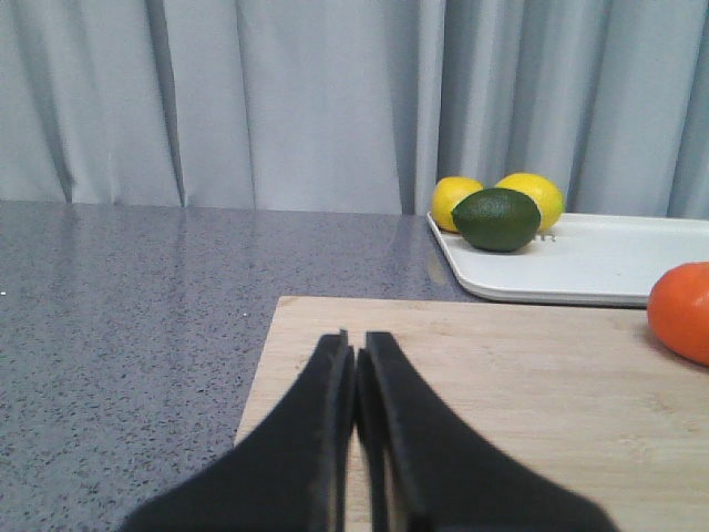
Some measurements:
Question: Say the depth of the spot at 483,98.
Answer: ~66.1 cm

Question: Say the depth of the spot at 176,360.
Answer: ~32.4 cm

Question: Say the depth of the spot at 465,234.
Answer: ~53.1 cm

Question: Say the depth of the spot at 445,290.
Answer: ~45.1 cm

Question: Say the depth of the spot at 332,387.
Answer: ~8.8 cm

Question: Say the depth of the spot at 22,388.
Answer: ~29.1 cm

